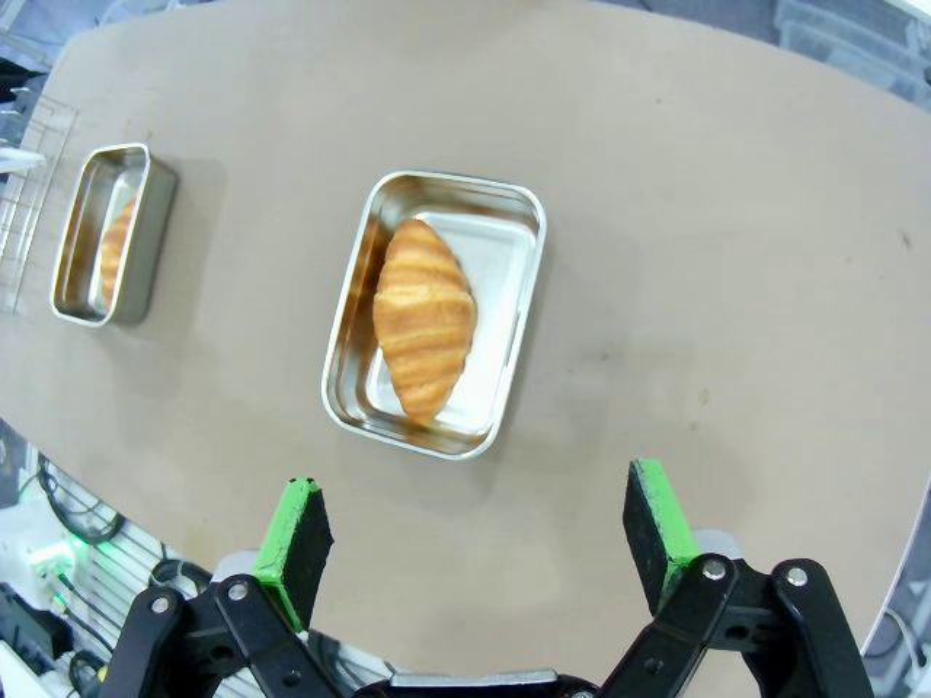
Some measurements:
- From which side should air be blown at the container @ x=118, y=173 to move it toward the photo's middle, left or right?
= left
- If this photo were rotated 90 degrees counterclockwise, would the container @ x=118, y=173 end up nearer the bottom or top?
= bottom
